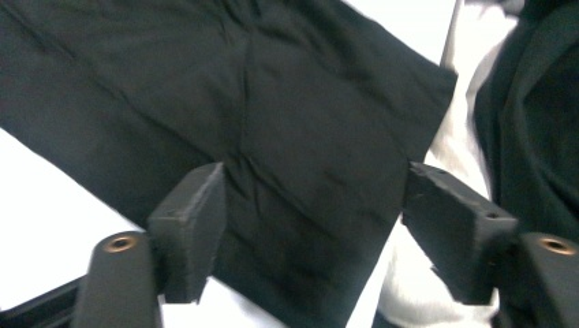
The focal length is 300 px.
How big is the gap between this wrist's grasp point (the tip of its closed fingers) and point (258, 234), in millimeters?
45

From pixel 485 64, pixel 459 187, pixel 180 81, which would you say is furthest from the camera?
pixel 485 64

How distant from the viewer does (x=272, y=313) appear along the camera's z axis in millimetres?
130

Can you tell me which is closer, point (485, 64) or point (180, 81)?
point (180, 81)

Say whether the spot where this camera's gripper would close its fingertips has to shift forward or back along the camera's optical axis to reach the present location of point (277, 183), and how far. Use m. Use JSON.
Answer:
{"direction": "forward", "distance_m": 0.038}

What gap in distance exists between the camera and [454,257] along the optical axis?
75mm

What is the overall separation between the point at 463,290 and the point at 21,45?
0.762ft

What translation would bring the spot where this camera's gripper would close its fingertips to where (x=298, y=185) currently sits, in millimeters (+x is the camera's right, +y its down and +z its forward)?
(-5, 3, 39)

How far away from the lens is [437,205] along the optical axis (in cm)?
8.2

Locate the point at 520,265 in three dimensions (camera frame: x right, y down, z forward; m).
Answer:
(0.049, 0.021, 0.062)

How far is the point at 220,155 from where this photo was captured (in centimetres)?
15.4

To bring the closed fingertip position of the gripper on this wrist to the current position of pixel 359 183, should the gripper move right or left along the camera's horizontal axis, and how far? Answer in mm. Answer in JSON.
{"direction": "right", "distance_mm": 28}

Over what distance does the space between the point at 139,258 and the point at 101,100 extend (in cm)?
13.2

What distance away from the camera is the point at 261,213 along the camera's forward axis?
14.5 centimetres

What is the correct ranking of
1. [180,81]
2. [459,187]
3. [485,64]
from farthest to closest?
[485,64] → [180,81] → [459,187]

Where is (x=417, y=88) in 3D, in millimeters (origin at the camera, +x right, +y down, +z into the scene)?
(81, -48, 188)

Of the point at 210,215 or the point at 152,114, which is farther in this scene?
the point at 152,114

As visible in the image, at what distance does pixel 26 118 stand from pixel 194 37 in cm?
9.7

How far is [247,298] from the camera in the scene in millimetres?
131

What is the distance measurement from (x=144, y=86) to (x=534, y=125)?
307 millimetres

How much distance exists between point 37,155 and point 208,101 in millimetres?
86

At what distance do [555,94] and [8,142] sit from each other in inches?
15.32

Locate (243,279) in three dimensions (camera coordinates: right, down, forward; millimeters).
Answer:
(-21, 52, 133)

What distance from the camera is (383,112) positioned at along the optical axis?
17.7 centimetres

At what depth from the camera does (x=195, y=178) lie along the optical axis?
3.39 inches

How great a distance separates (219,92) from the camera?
0.550 feet
